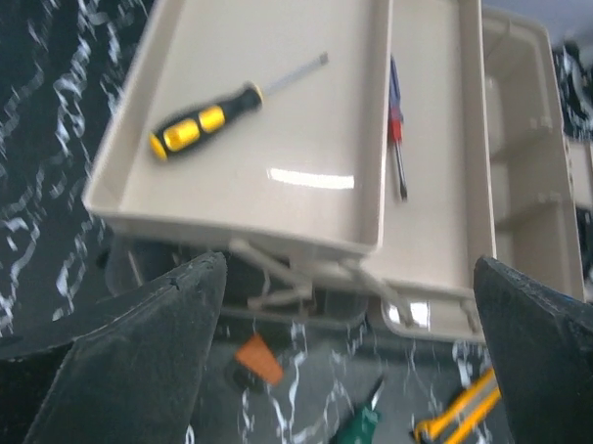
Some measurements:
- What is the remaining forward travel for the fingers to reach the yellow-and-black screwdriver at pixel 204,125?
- 14.5 centimeters or so.
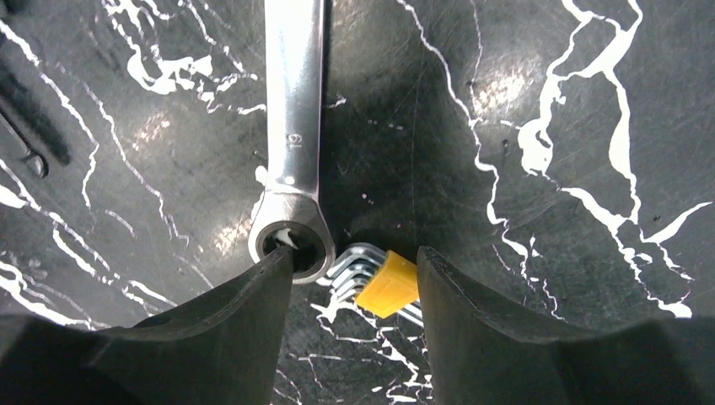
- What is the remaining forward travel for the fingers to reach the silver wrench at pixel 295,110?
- 2.7 centimeters or so.
